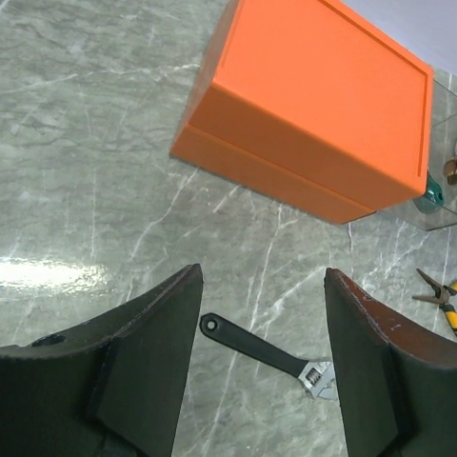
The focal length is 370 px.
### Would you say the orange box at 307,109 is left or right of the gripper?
My answer: right.

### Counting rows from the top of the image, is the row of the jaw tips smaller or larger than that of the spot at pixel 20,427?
The row number is smaller for the jaw tips.

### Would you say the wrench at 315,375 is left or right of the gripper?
My answer: right.

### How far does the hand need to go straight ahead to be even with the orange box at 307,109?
The orange box at 307,109 is 20.5 centimetres ahead.

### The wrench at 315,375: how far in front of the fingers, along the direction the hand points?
6.3 centimetres from the fingertips.

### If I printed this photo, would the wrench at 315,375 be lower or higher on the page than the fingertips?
The wrench at 315,375 is lower in the photo.

